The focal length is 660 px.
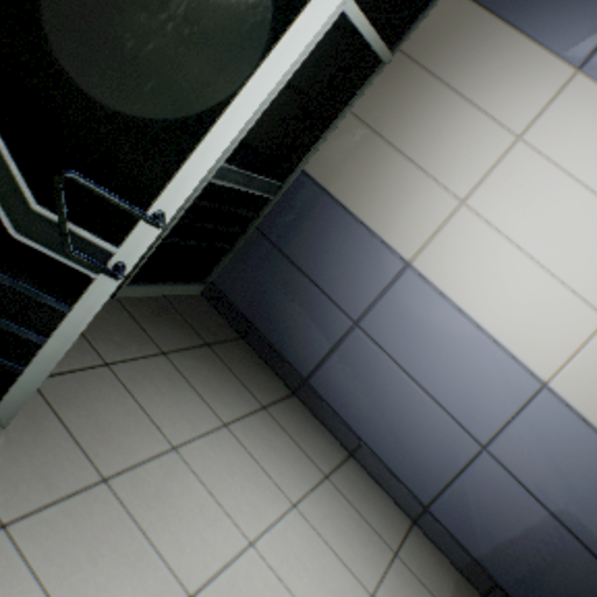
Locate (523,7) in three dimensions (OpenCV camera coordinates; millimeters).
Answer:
(1351, -1764, 3841)

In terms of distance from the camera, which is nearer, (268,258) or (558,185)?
(558,185)

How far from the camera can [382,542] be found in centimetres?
374

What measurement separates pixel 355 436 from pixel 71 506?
7.40 feet

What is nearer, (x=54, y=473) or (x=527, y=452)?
(x=54, y=473)

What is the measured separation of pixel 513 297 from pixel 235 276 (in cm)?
178

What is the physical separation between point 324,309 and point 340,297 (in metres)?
0.14

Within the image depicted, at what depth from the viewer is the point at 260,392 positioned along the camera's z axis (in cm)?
408

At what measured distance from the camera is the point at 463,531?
4.12m

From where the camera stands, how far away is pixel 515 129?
3.90 m

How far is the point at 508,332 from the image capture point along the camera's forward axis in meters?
3.98

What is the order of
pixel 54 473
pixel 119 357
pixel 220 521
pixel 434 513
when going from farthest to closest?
pixel 434 513, pixel 119 357, pixel 220 521, pixel 54 473

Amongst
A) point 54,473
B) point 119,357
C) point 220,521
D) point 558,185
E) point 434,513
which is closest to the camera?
point 54,473

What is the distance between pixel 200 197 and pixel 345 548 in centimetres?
190

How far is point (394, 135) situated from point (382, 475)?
81.5 inches

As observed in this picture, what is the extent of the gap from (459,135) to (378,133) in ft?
1.65

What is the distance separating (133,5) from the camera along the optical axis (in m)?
1.72

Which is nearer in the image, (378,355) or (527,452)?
(527,452)

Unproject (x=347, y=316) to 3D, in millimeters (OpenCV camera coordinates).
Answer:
(296, 78, 4298)

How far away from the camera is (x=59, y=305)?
2161mm

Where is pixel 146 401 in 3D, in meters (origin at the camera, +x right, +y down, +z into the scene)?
(-0.71, 0.45, 3.15)

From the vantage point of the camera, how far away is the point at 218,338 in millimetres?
4259

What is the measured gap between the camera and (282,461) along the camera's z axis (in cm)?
364
